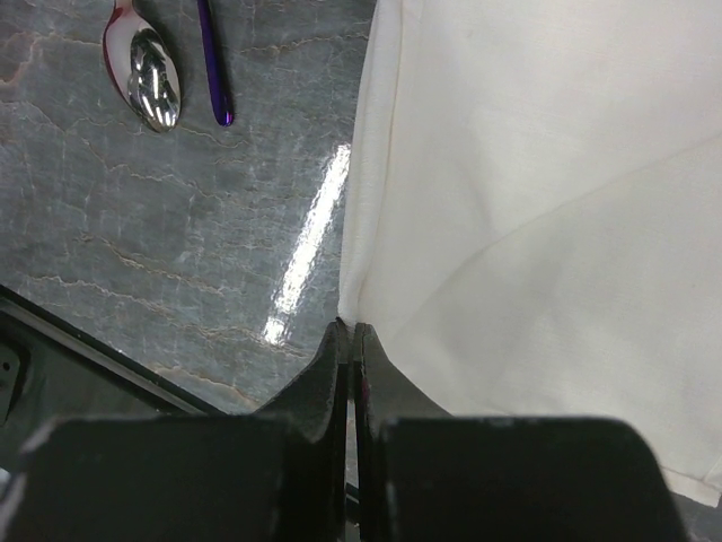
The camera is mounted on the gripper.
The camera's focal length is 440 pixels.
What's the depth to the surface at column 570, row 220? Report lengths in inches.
That's 8.7in.

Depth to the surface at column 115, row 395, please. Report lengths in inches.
It's roughly 12.2in from the lens.

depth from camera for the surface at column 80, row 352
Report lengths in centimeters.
It's roughly 31.1cm from the lens.

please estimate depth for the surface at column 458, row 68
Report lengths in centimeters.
21.6cm or so.

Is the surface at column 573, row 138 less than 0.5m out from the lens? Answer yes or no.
Yes

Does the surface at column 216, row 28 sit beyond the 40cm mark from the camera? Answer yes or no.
No

